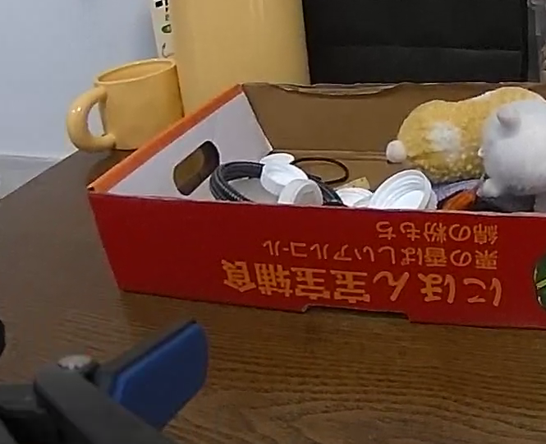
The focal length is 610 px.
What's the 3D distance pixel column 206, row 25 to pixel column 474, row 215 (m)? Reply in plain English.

approx 0.388 m

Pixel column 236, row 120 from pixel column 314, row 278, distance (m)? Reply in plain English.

Looks like 0.234 m.

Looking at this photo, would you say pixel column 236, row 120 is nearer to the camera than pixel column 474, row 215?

No.

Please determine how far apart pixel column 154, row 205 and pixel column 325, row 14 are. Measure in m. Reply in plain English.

Estimated: 0.415 m.

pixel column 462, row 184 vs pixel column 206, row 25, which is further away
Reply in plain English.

Pixel column 206, row 25 lies farther out.

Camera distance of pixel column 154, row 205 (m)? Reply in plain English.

Around 0.342 m.

